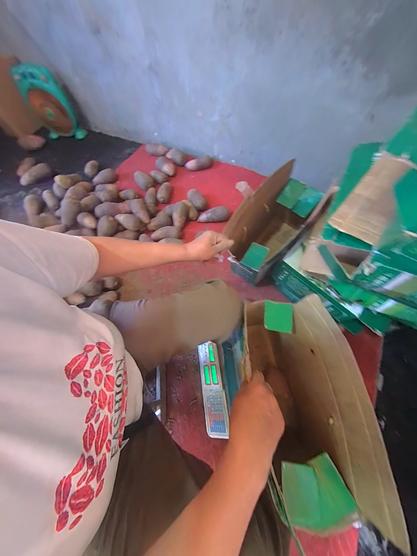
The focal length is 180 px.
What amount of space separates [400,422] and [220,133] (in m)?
1.42

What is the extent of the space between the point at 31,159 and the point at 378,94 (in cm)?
173.1

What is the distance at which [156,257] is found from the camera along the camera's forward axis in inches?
15.13

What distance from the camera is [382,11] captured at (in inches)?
20.17

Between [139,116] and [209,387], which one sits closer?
[209,387]

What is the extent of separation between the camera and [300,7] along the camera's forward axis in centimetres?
56.6

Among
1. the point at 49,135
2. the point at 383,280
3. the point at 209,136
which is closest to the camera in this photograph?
the point at 383,280

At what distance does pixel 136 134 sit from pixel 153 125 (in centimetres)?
19.0

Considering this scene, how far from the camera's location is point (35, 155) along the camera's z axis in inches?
45.55

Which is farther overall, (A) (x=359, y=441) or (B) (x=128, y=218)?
(B) (x=128, y=218)

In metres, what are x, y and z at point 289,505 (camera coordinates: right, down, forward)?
(0.133, 0.374, 0.291)

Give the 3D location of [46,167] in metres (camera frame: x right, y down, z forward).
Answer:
(-0.963, -0.657, 1.051)

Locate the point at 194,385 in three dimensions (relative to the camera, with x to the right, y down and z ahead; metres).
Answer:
(-0.054, 0.407, 0.669)

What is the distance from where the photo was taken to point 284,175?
0.58 m

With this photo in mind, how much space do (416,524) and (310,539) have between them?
29.6 cm

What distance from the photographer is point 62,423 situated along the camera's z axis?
18.6 cm

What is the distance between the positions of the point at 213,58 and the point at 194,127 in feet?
0.94

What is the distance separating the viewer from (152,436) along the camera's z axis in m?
0.34

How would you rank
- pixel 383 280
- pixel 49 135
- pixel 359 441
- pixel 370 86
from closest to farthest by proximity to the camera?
1. pixel 359 441
2. pixel 383 280
3. pixel 370 86
4. pixel 49 135

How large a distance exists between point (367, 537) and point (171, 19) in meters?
1.78

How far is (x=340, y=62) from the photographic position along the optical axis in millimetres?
621

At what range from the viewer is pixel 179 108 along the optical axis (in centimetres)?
98.2

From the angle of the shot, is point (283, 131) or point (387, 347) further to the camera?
point (283, 131)
